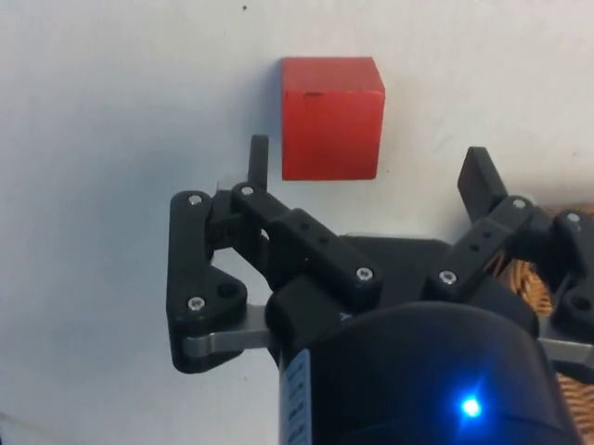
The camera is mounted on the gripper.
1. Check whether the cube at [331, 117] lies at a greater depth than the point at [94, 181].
No.
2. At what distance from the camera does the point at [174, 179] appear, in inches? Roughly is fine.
14 in.
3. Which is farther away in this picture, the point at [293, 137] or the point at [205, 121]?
The point at [205, 121].
